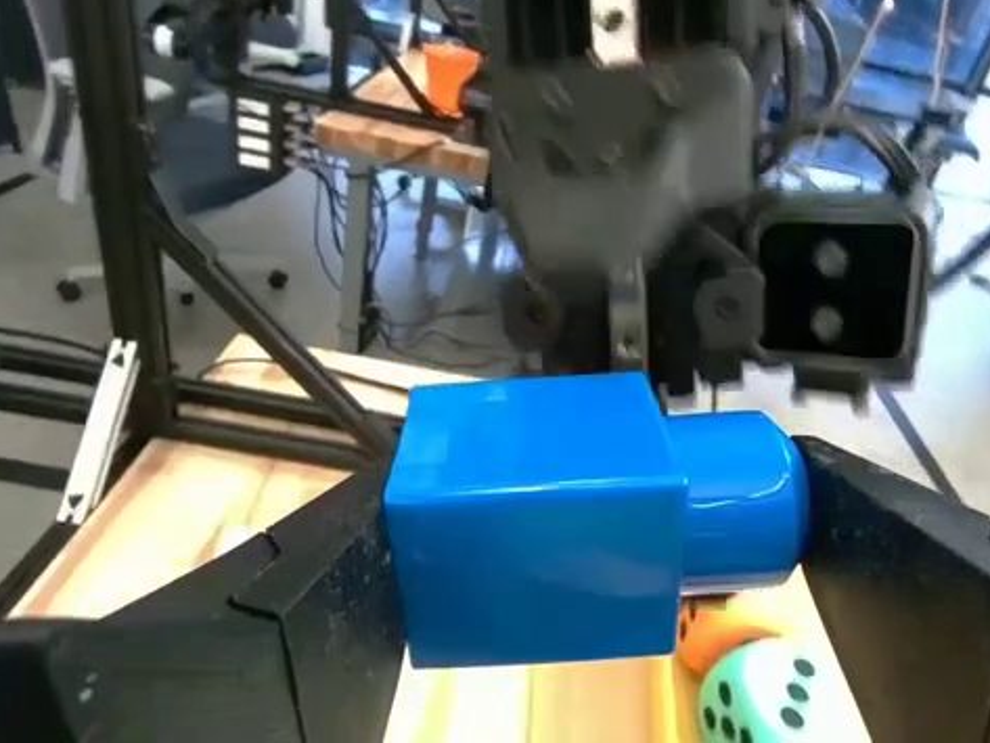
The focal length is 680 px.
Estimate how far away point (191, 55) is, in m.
1.46
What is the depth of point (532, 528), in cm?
8.5
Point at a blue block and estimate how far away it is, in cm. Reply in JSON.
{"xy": [538, 482], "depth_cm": 8.5}
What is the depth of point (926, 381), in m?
2.91
